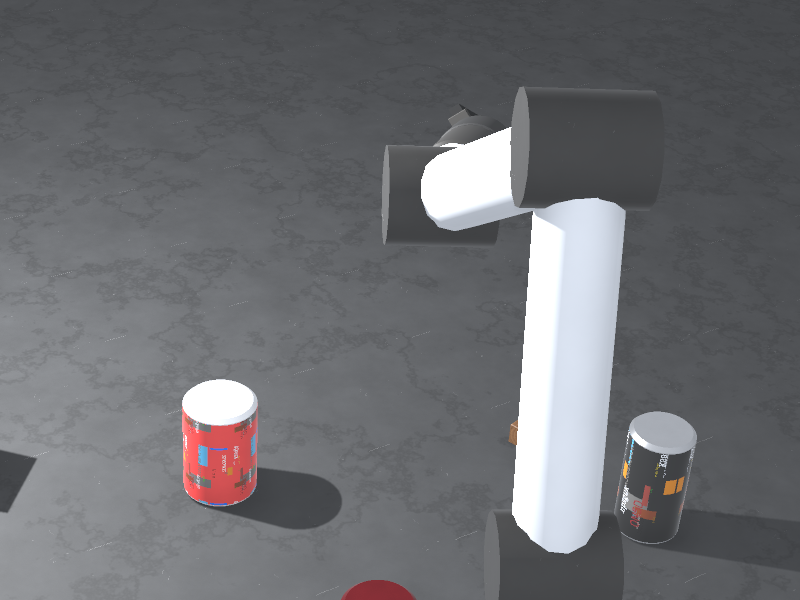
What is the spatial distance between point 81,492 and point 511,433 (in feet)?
1.501

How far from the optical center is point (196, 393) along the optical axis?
1.500 metres

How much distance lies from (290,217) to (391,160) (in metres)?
0.728

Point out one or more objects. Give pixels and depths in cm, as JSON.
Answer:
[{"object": "can", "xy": [654, 477], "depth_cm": 146.8}]

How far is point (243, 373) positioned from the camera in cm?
172.2

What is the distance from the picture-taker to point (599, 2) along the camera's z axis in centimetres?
277.5

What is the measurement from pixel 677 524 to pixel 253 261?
0.679m

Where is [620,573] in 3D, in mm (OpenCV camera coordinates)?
(172, 213, 1180)

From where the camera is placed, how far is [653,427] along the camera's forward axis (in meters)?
1.478

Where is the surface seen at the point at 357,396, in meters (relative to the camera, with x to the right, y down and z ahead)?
(-0.048, 0.108, 1.698)

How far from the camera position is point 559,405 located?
114.4 cm

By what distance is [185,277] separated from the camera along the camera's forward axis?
6.194 feet

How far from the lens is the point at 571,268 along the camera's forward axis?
1.113m

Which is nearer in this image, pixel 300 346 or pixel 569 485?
pixel 569 485

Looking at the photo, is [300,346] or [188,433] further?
[300,346]

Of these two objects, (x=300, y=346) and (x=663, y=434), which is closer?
(x=663, y=434)

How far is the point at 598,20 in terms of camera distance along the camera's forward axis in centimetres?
270.0

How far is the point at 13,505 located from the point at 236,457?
0.752 feet
